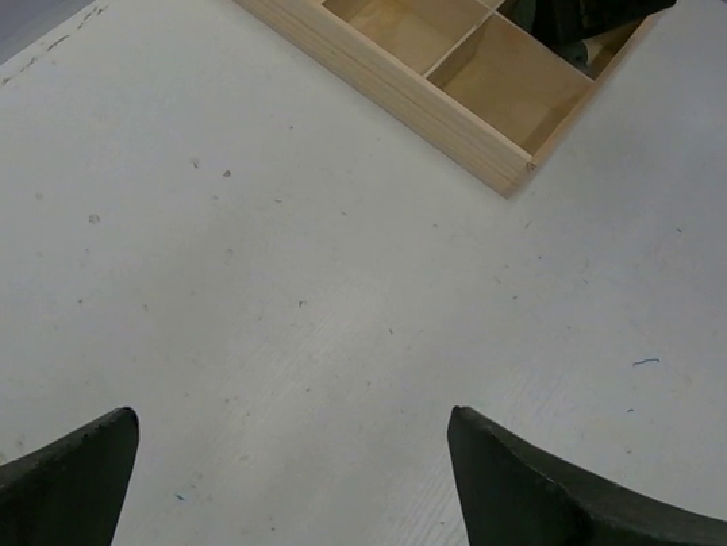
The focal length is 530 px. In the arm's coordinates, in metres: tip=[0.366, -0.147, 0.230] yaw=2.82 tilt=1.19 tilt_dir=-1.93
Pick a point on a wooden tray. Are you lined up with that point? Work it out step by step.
Wooden tray: pixel (445, 64)
Spot straight below the gripper: (279, 475)
Offset right in the image ≈ 0.130 m
Offset up in the image ≈ 0.336 m
Image right, in the arm's axes = (cos(yaw), sin(yaw)) = (cos(2.82), sin(2.82)) = (-0.949, 0.316)
Image up, in the arm's axes = (-sin(yaw), cos(yaw)) = (-0.316, -0.949)
Move = offset right * image right + offset up * image up = 0.130 * (-0.949, 0.316) + 0.336 * (-0.316, -0.949) = (-0.230, -0.278) m
Goal = tip + move = (0.366, -0.147) + (-0.230, -0.278) = (0.136, -0.425) m
Length of the move = sqrt((-0.230)^2 + (-0.278)^2) = 0.361 m
Lined up (within 0.02 m)? 0.361 >= 0.02, so no
